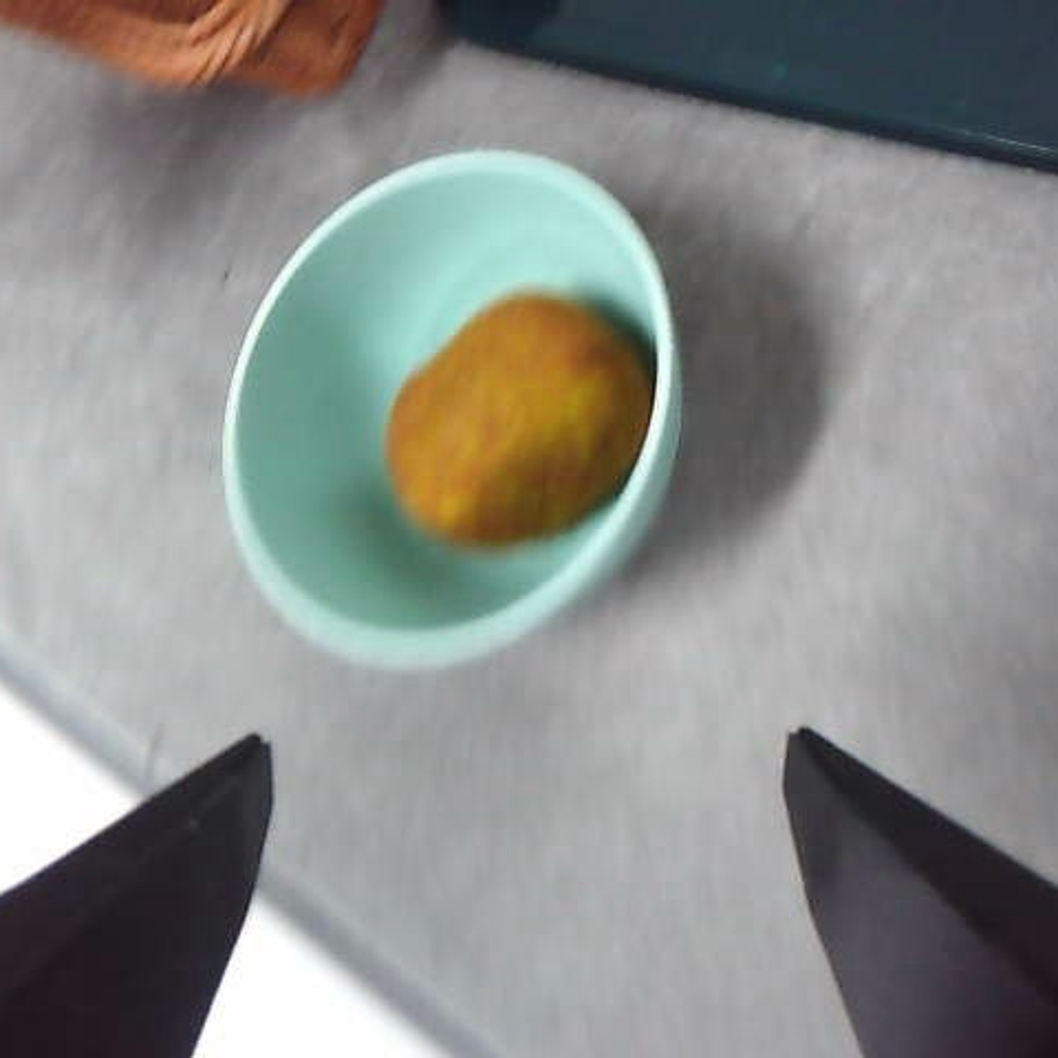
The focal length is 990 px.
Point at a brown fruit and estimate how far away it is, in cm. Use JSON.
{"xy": [519, 428], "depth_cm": 23.4}
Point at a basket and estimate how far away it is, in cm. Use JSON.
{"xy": [289, 45], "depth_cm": 30.1}
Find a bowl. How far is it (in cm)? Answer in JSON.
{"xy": [450, 232], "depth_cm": 26.7}
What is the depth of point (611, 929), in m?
0.246
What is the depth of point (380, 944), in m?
0.272
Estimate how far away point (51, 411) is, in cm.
37.1
